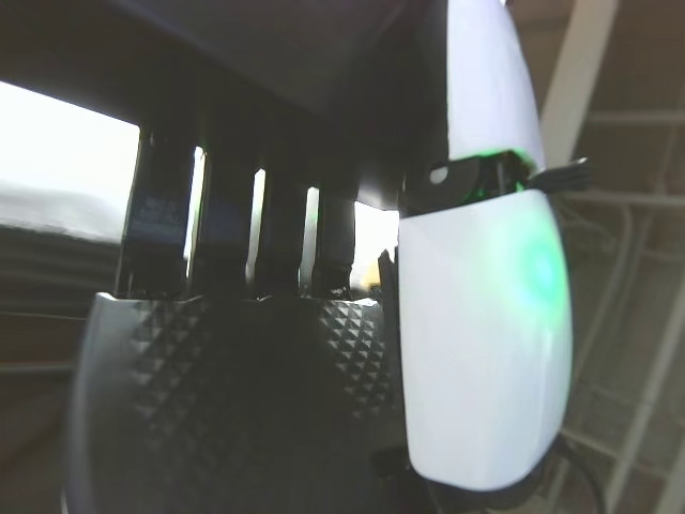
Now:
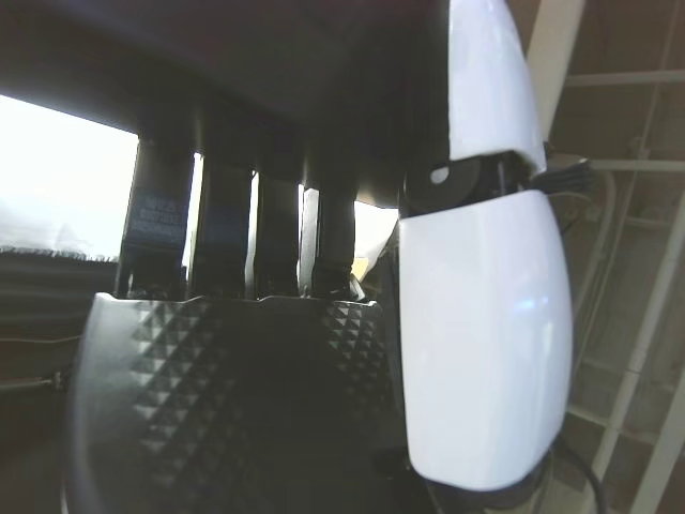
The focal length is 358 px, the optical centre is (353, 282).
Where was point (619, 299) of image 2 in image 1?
[633, 330]
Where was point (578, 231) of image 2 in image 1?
[594, 261]
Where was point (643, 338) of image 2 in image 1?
[657, 370]
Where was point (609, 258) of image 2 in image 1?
[624, 289]
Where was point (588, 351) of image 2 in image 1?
[600, 381]
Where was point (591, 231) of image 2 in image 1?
[606, 262]
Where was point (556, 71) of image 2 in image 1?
[576, 106]
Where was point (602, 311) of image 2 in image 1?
[615, 341]
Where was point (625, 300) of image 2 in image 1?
[639, 332]
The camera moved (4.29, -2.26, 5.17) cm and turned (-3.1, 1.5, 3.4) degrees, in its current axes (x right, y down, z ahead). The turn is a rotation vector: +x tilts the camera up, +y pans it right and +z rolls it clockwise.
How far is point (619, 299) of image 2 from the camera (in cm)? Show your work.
Match in image 1: (633, 330)
Lens distortion: too large to triangulate
Depth by eye: about 198.7 cm
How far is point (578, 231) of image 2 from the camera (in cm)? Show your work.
Match in image 1: (594, 261)
Lens distortion: small
Without the rotation = (594, 261) rotated by (3.1, -1.5, -3.4) degrees = (580, 228)
Shift in y = 228 - 231 = -3 px, too small to triangulate
Depth by eye: about 202.9 cm
